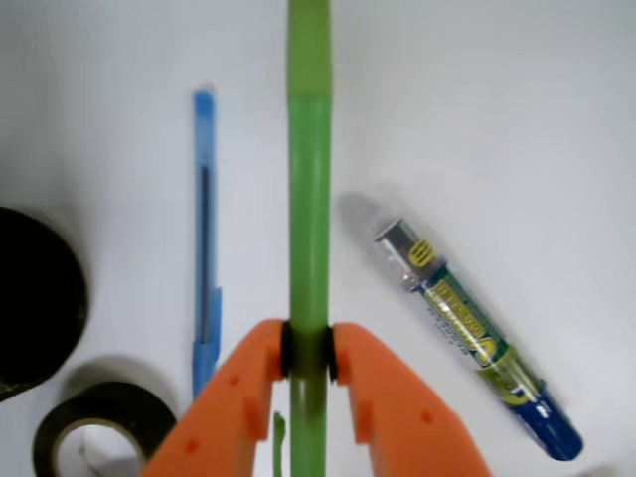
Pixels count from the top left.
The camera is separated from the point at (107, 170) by 156 mm.
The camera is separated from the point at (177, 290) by 159 mm.
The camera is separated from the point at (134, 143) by 155 mm.
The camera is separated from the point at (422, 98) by 150 mm.
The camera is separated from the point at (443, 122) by 151 mm.
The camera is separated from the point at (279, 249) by 157 mm.
